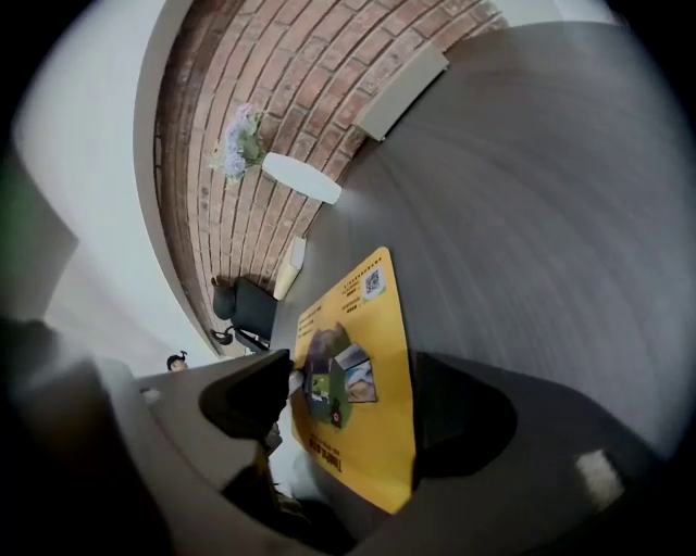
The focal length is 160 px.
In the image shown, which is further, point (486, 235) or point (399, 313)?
point (399, 313)

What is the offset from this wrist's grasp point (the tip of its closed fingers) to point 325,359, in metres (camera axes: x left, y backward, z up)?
(0.028, -0.101, -0.064)

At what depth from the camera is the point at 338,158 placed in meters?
0.45

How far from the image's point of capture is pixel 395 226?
173mm

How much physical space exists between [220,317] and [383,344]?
127.3 cm

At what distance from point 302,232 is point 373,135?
18.81 inches

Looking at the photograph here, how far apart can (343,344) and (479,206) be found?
18.9cm

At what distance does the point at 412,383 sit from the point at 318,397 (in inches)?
6.30

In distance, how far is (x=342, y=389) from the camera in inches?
6.22

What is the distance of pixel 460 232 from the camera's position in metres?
0.10

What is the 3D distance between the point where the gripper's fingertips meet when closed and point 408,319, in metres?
0.06

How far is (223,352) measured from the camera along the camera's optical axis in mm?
2894

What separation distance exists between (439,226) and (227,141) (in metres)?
0.43

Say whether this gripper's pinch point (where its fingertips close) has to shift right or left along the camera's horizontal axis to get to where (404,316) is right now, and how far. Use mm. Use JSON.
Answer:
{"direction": "right", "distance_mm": 50}

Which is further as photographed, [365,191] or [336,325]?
[365,191]

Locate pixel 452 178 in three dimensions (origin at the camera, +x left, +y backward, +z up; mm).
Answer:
(-91, -120, 86)

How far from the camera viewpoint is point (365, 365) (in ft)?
0.47

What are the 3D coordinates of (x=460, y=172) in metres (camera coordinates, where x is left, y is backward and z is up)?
(-0.096, -0.114, 0.090)

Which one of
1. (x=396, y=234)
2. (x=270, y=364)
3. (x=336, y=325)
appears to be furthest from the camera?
(x=336, y=325)

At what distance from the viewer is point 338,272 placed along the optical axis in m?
0.26

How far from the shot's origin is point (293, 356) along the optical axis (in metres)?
0.33

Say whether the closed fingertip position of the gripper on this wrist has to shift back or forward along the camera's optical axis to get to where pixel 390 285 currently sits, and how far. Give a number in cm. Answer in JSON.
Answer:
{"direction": "forward", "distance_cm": 4.2}

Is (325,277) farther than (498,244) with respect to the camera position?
Yes

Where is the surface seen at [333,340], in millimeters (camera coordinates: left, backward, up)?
(24, -206, -87)

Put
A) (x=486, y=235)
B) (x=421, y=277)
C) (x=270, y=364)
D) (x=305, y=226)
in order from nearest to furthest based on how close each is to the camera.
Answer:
(x=270, y=364), (x=486, y=235), (x=421, y=277), (x=305, y=226)

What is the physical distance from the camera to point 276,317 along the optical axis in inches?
26.64

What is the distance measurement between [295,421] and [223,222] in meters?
0.76
